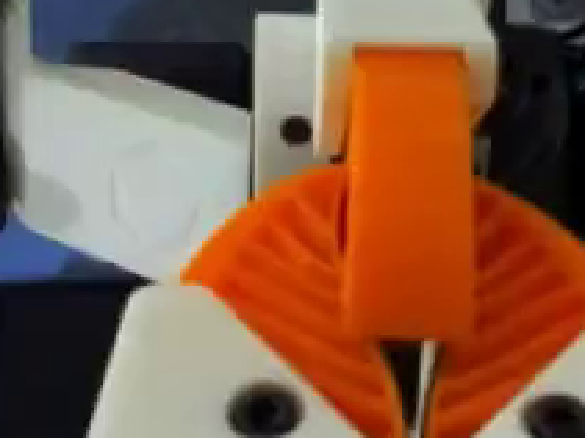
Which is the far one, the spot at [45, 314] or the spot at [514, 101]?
The spot at [45, 314] sits farther back.
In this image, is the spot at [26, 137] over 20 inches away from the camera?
no
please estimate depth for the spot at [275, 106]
11 inches.
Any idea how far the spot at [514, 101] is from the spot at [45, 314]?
Approximately 63 inches.
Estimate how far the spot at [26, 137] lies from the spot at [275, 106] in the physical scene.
Just about 4 inches.
